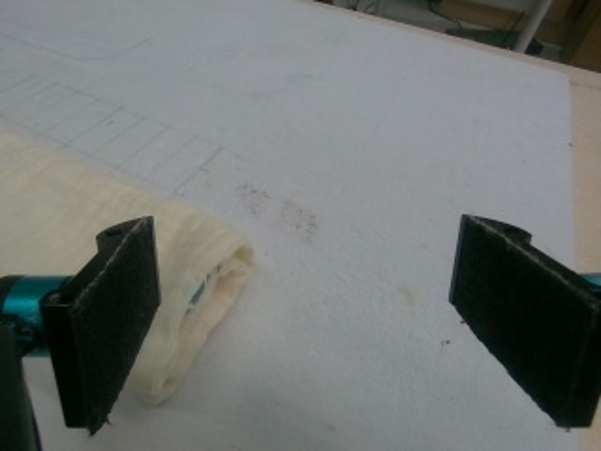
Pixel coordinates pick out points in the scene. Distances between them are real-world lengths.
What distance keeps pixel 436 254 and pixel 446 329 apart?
0.042 meters

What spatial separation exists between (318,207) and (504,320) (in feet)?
0.452

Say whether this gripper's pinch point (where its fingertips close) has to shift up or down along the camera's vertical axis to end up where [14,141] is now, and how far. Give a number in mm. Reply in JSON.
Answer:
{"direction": "up", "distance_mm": 49}

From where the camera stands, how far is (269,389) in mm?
149

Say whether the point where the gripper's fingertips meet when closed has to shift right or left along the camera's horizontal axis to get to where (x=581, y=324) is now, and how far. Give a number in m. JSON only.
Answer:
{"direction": "right", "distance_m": 0.046}

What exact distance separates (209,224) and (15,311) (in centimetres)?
10.3

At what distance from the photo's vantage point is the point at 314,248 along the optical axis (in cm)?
19.8

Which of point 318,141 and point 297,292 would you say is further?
point 318,141

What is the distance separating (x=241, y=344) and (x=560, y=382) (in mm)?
111

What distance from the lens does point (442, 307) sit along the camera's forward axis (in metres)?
0.186

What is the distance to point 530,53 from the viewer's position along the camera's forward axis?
2106 mm

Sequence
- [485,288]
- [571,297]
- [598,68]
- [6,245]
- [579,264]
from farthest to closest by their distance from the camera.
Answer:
[598,68], [579,264], [6,245], [485,288], [571,297]

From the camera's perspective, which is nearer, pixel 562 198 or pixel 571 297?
pixel 571 297

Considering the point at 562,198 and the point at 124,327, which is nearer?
the point at 124,327

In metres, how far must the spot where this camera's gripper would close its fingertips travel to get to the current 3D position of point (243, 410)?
0.068

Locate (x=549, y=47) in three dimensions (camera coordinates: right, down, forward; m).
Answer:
(1.248, -0.897, 2.174)

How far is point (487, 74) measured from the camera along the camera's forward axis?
1.181 ft

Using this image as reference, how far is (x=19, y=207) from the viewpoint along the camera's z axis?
16.4 cm

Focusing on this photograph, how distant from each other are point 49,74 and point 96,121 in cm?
7.5

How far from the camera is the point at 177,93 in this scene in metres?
0.279

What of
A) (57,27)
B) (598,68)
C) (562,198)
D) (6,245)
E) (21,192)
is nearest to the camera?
(6,245)

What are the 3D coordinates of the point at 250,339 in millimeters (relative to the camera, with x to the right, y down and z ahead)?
(-20, 45, 161)

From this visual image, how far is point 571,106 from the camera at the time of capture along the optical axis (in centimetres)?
34.9

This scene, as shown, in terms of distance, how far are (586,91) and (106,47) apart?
1.342 feet

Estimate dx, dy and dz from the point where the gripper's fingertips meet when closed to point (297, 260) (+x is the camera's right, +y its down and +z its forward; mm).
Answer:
(0, 10, 79)

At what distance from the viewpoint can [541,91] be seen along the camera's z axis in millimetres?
349

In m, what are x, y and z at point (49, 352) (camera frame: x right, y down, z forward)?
(-0.040, 0.020, 0.062)
